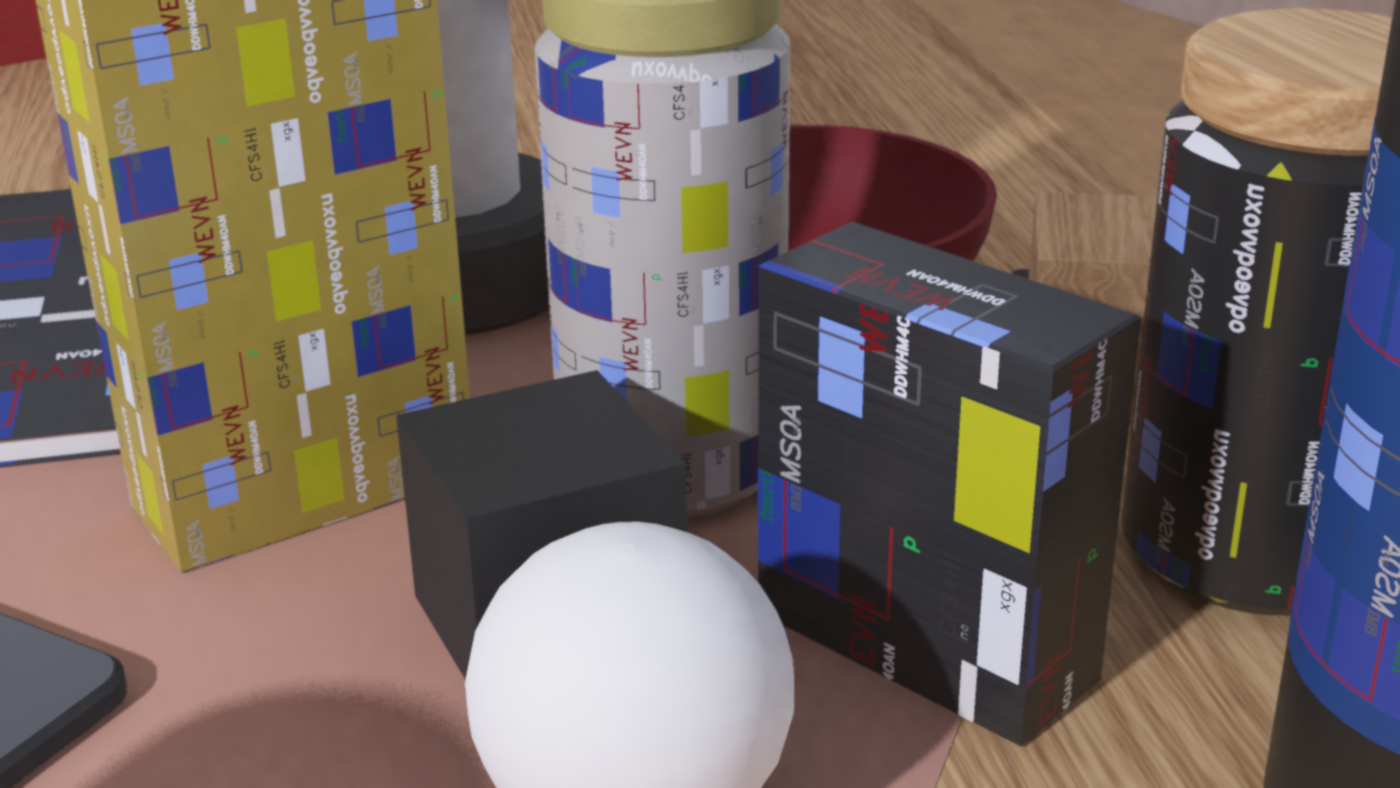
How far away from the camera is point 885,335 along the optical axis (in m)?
0.388

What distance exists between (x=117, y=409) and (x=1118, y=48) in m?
2.674

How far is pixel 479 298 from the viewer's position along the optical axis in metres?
0.584

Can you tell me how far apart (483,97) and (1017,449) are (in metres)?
0.265

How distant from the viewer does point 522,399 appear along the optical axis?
44.2cm

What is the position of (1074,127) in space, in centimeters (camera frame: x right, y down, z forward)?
(54.1, -38.5, 263.1)

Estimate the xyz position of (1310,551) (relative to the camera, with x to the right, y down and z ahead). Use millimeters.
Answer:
(119, 31, 355)

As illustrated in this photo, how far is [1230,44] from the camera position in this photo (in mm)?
412

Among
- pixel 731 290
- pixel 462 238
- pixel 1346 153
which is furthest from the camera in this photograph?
pixel 462 238

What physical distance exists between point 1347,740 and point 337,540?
0.260m

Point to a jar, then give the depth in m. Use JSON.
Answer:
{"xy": [1248, 297], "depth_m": 0.408}

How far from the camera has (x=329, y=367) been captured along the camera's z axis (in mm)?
471

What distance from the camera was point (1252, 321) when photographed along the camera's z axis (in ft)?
1.346

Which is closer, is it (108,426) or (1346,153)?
(1346,153)

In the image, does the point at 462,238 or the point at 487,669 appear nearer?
the point at 487,669

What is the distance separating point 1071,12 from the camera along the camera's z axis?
3.140m

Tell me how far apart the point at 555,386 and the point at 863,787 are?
4.90 inches

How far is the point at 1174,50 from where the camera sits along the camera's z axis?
2.944 meters
